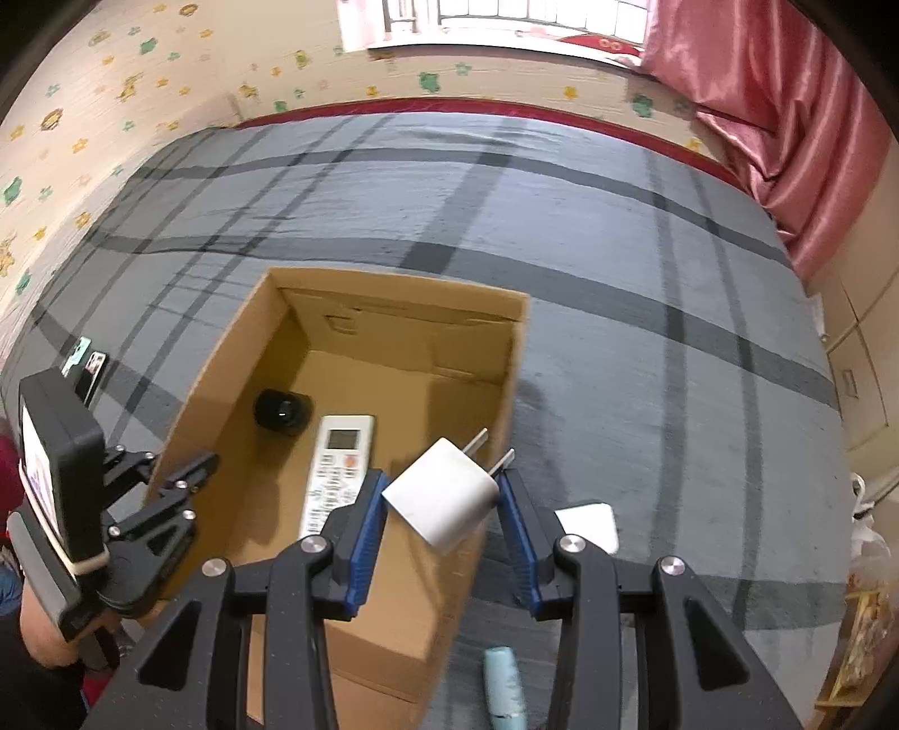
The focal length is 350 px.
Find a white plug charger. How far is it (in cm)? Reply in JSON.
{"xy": [437, 505], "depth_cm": 10.2}
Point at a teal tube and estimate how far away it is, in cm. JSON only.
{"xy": [506, 680], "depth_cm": 17.7}
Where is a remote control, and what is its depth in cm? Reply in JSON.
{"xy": [338, 466], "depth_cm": 26.5}
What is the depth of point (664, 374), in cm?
30.6
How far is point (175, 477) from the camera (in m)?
0.18
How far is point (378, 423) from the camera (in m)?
0.30
